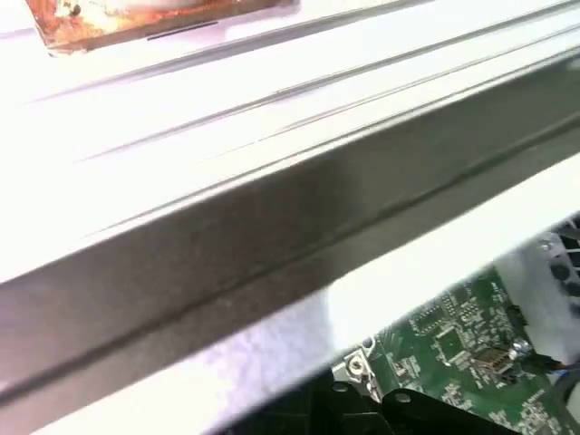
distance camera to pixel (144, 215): 183 mm
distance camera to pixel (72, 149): 186 mm
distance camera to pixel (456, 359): 201 mm
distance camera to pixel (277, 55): 221 mm
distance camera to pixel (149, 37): 206 mm
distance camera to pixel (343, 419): 93 mm
